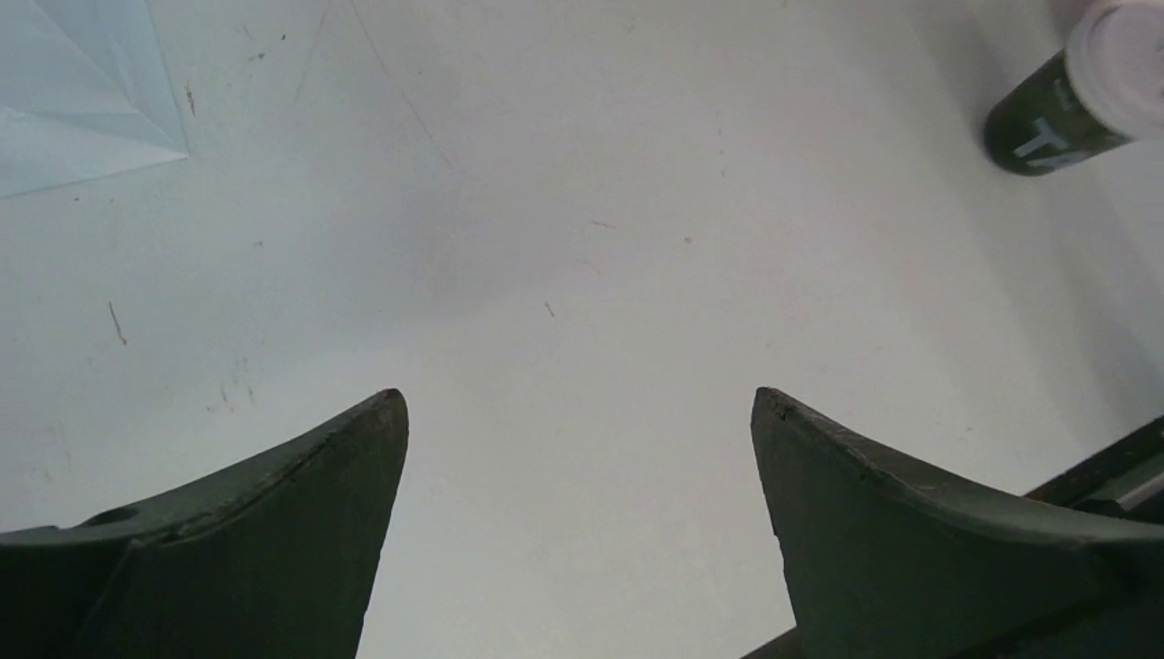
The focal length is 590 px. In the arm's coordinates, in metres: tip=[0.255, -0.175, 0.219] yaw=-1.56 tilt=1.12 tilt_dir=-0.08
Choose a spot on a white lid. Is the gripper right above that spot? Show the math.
White lid: pixel (1118, 37)
Spot straight below the gripper: (518, 440)
Error right in the picture ≈ 0.347 m
Error up in the picture ≈ 0.231 m
Picture right, in the arm's axes = (cos(yaw), sin(yaw)) = (cos(-1.56), sin(-1.56)) = (0.011, -1.000)
Picture up, in the arm's axes = (-sin(yaw), cos(yaw)) = (1.000, 0.011)
Move = error right × picture right + error up × picture up = 0.347 × (0.011, -1.000) + 0.231 × (1.000, 0.011) = (0.235, -0.344) m
New position = tip + move = (0.255, -0.175) + (0.235, -0.344) = (0.490, -0.519) m
Distance to move = √(0.235² + (-0.344)²) = 0.417 m
Lined up (within 0.02 m)? 0.417 ≥ 0.02, so no
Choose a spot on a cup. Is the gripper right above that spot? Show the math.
Cup: pixel (1085, 106)
Spot straight below the gripper: (518, 440)
Error right in the picture ≈ 0.345 m
Error up in the picture ≈ 0.201 m
Picture right, in the arm's axes = (cos(yaw), sin(yaw)) = (cos(-1.56), sin(-1.56)) = (0.011, -1.000)
Picture up, in the arm's axes = (-sin(yaw), cos(yaw)) = (1.000, 0.011)
Move = error right × picture right + error up × picture up = 0.345 × (0.011, -1.000) + 0.201 × (1.000, 0.011) = (0.205, -0.343) m
New position = tip + move = (0.255, -0.175) + (0.205, -0.343) = (0.460, -0.518) m
Distance to move = √(0.205² + (-0.343)²) = 0.400 m
Lined up (within 0.02 m)? 0.400 ≥ 0.02, so no
